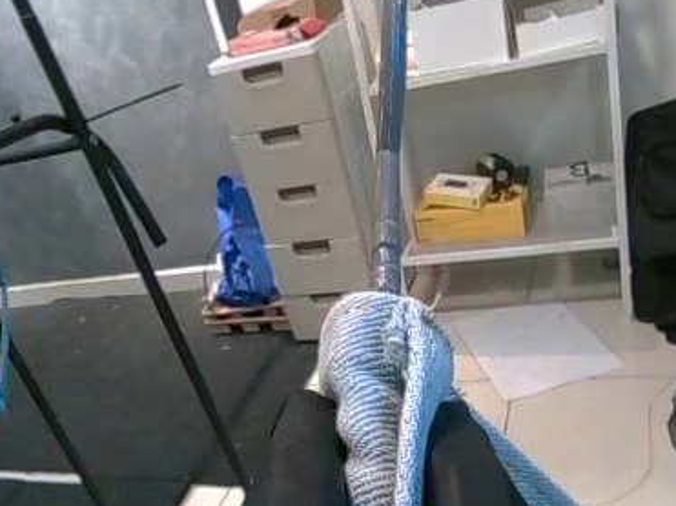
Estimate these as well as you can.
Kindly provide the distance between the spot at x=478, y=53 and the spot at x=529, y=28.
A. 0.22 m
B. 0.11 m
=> B
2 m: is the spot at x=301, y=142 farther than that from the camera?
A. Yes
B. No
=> B
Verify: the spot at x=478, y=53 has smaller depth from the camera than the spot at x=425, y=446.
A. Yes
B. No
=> B
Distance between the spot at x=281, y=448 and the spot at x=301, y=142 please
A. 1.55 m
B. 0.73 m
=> A
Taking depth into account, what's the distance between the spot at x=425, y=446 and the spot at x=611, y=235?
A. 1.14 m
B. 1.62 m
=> B
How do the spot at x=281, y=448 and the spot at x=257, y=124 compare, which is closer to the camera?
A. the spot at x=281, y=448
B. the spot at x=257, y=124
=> A
